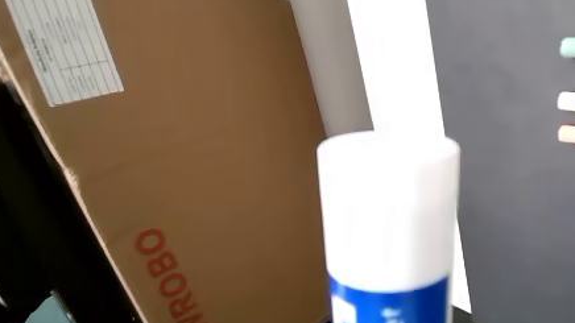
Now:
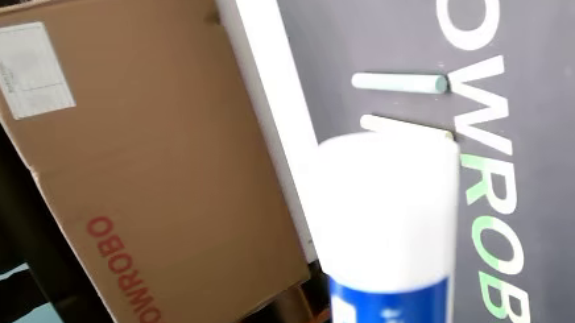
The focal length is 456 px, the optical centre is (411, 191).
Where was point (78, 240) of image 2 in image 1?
[125, 261]
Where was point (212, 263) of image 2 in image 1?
[272, 280]
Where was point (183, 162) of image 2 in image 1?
[245, 161]
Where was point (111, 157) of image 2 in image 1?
[165, 155]
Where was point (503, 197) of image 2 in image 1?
out of view
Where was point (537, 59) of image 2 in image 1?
out of view
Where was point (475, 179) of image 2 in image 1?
out of view
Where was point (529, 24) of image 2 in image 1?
out of view
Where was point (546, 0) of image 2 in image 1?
out of view
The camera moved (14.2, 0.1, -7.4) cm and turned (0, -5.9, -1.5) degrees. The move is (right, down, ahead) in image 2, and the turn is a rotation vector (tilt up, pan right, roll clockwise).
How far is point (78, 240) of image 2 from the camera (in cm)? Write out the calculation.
Match in image 1: (125, 261)
Lens distortion: small
With the camera's turn undone = (125, 261) rotated by (0, 5.9, 1.5) degrees = (185, 251)
Parallax in x = 185 − 78 = 107 px
Pixels from centre = 185 − 411 = -226 px
Depth = (focal length × move right − pixels from centre × move ahead) / parallax = (456 × 14.2 − (-226) × (-7.4)) / 107 = (6475.2 − 1672.4) / 107 = 4802.8 / 107 = 44.9 cm
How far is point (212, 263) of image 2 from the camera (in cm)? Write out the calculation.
Match in image 1: (272, 280)
Lens distortion: small
With the camera's turn undone = (272, 280) rotated by (0, 5.9, 1.5) degrees = (320, 275)
Parallax in x = 320 − 212 = 108 px
Pixels from centre = 320 − 411 = -91 px
Depth = (focal length × move right − pixels from centre × move ahead) / parallax = (456 × 14.2 − (-91) × (-7.4)) / 108 = (6475.2 − 673.4) / 108 = 5801.8 / 108 = 53.7 cm
